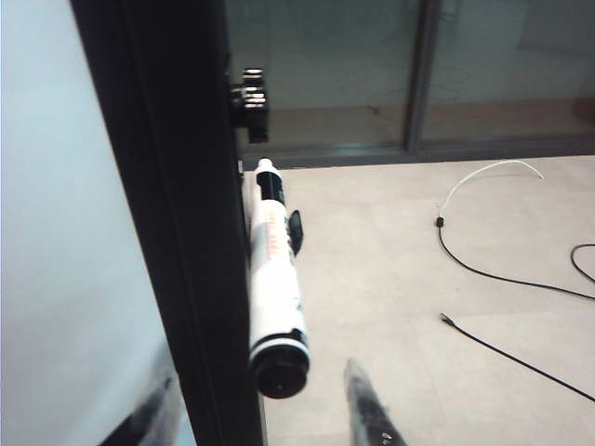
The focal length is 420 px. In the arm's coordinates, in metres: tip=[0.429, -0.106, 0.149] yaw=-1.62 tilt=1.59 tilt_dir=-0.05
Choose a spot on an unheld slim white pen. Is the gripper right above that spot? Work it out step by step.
Unheld slim white pen: at (272, 279)
Spot straight below the gripper: (265, 413)
Offset right in the picture ≈ -0.002 m
Offset up in the picture ≈ 0.037 m
Picture right, in the arm's axes = (cos(yaw), sin(yaw)) = (cos(-1.62), sin(-1.62)) = (-0.049, -0.999)
Picture up, in the arm's axes = (-sin(yaw), cos(yaw)) = (0.999, -0.049)
Move = offset right * picture right + offset up * picture up = -0.002 * (-0.049, -0.999) + 0.037 * (0.999, -0.049) = (0.037, 0.000) m
New position = tip + move = (0.429, -0.106) + (0.037, 0.000) = (0.466, -0.106) m
Distance to move = sqrt(0.037^2 + 0.000^2) = 0.037 m
Lined up (within 0.02 m)? 0.037 >= 0.02, so no
